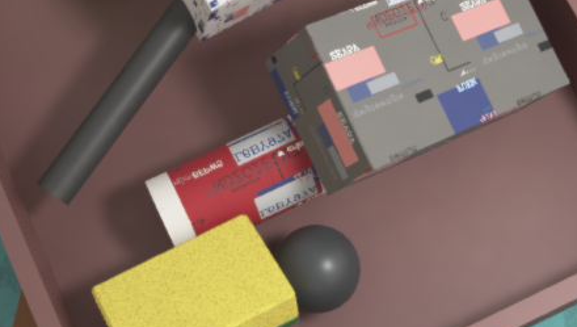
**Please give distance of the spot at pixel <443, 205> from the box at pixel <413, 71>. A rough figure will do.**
About 0.13 m.

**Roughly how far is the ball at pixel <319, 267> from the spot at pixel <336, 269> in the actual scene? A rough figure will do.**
About 0.01 m.

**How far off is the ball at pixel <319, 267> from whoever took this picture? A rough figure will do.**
About 0.72 m.

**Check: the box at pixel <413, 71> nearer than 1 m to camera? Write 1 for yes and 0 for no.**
1

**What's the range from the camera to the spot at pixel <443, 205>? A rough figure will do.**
About 0.79 m.

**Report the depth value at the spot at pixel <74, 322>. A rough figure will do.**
About 0.77 m.

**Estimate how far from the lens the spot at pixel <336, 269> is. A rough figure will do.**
About 0.73 m.

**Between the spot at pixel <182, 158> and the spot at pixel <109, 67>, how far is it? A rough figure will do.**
About 0.09 m.

